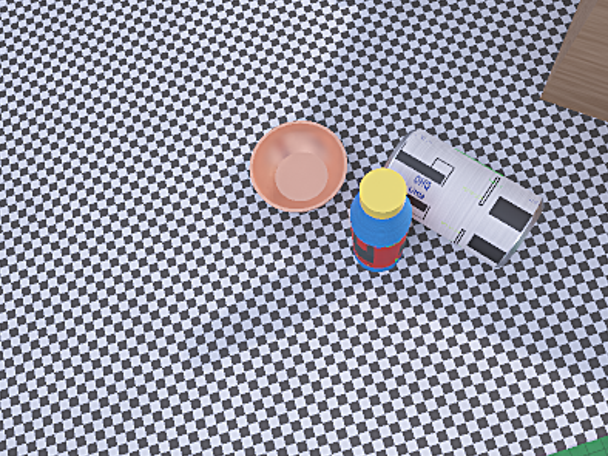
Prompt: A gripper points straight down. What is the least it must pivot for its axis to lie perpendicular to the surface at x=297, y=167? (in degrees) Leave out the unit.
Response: 0

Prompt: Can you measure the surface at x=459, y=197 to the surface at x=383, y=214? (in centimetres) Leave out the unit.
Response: 10

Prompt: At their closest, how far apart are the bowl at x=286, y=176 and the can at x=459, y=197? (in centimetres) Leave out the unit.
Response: 3

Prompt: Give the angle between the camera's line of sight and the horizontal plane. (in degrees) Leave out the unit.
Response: 70

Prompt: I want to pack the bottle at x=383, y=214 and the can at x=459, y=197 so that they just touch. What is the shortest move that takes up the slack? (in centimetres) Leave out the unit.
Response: 1

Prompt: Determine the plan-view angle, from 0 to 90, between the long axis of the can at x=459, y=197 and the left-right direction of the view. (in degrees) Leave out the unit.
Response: 36

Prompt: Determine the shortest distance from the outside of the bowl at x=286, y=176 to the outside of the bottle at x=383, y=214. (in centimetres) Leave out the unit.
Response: 3

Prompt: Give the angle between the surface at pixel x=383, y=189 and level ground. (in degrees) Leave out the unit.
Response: 0

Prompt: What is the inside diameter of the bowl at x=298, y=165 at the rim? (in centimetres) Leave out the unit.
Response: 8

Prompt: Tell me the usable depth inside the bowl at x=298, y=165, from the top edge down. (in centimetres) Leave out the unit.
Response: 2

